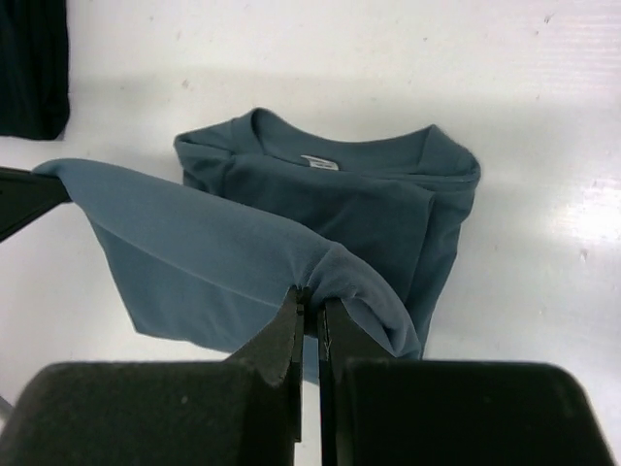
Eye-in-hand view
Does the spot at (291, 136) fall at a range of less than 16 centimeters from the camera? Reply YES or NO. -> NO
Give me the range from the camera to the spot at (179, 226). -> around 18.3 centimeters
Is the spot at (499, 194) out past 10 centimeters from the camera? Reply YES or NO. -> YES
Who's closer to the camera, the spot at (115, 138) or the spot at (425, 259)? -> the spot at (425, 259)
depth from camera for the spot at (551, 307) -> around 24.0 centimeters
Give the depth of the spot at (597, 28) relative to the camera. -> around 21.3 centimeters
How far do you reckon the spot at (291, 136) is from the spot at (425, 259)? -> around 14.6 centimeters
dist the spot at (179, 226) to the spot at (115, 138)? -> around 31.5 centimeters
